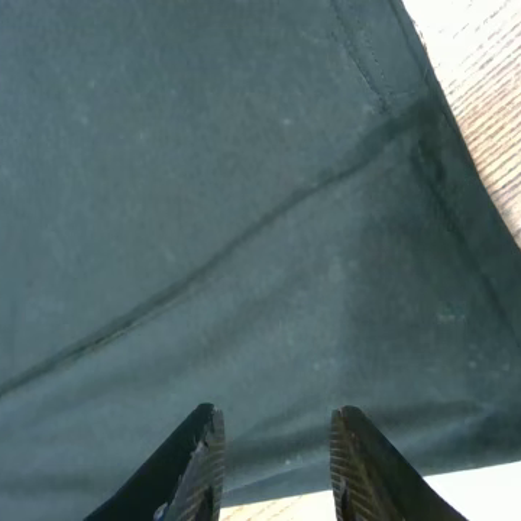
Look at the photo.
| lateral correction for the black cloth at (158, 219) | left |
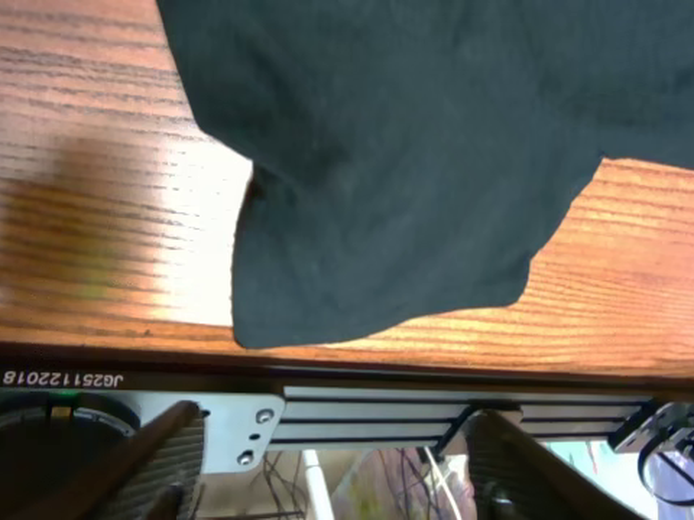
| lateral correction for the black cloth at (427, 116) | right |
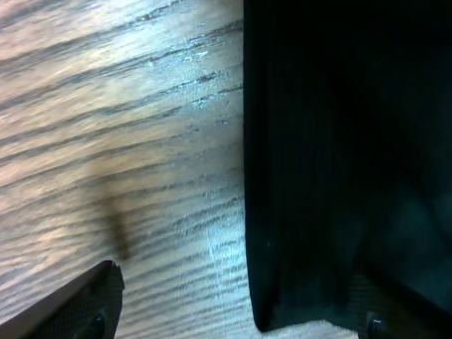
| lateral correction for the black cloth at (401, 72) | right |
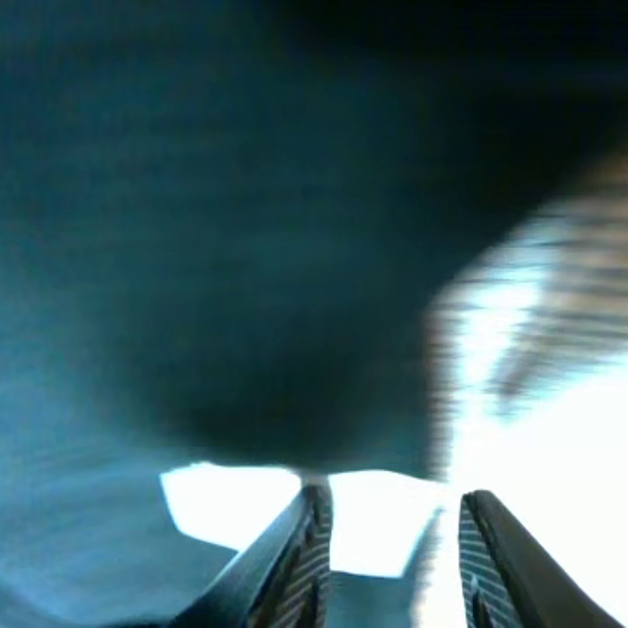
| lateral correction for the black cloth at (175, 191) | left |
